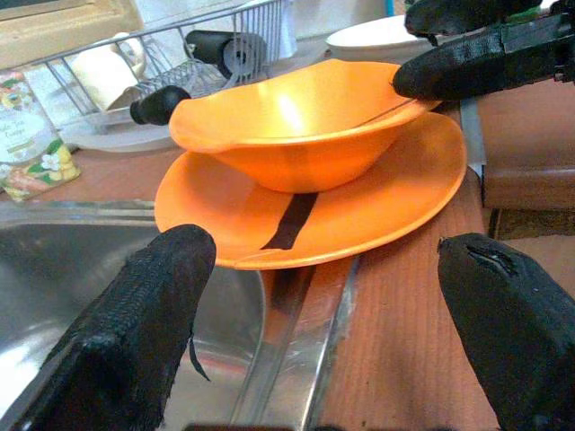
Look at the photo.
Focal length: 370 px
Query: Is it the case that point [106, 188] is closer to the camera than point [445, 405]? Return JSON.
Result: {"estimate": false}
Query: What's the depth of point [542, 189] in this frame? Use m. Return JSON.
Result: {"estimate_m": 0.242}
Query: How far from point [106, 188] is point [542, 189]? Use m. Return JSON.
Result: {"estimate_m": 0.384}
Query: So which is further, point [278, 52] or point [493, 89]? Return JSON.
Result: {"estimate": "point [278, 52]"}
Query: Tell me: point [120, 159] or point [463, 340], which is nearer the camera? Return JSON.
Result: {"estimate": "point [463, 340]"}
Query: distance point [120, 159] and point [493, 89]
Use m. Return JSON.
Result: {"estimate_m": 0.403}
